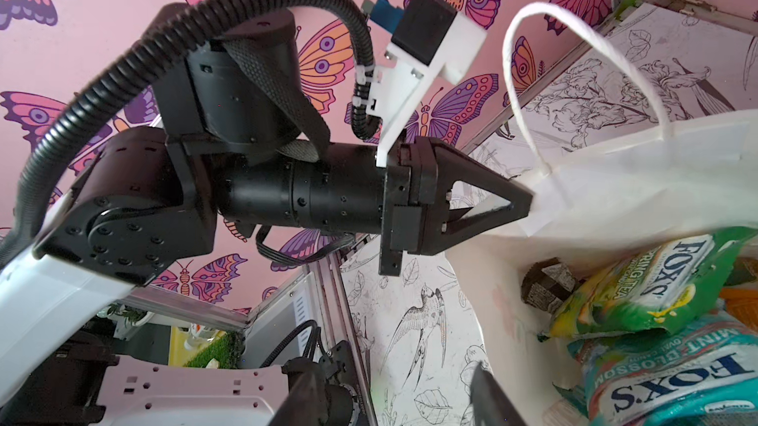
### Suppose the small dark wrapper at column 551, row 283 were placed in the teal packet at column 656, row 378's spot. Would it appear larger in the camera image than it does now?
yes

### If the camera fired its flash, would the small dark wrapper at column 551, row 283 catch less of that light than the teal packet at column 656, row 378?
yes

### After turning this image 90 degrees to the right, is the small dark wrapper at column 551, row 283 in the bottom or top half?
bottom

